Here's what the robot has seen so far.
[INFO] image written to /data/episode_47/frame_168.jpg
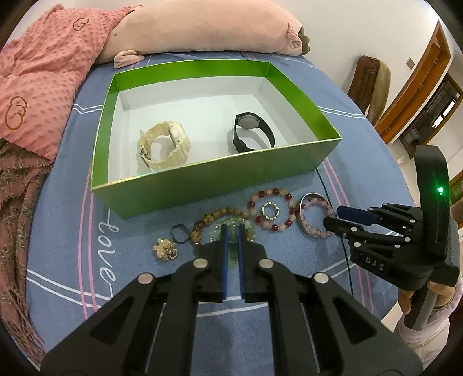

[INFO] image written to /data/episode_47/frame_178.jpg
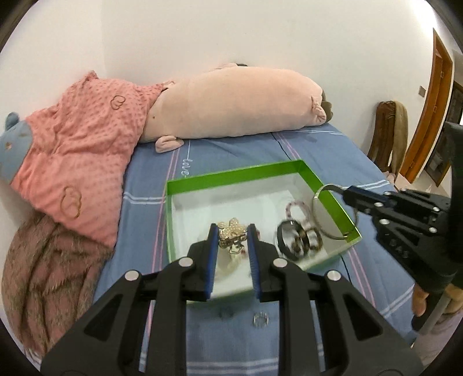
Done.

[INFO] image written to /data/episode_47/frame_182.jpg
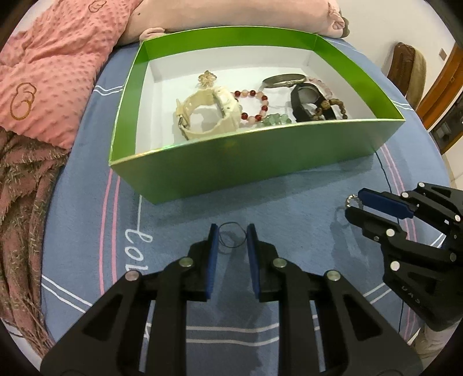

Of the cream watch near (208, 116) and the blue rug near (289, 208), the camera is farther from the cream watch.
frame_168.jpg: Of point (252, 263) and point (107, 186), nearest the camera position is point (252, 263).
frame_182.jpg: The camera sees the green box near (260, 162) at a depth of 13 centimeters.
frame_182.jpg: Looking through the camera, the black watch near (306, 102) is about 20 centimeters away.
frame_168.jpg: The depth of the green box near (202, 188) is 17 centimeters.
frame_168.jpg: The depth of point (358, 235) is 13 centimeters.
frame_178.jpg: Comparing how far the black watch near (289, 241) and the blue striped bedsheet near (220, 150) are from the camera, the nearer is the black watch.
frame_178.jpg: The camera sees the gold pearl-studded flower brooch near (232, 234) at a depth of 12 centimeters.
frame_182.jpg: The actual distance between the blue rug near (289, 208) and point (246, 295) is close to 8 centimeters.
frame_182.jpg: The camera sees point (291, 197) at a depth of 15 centimeters.
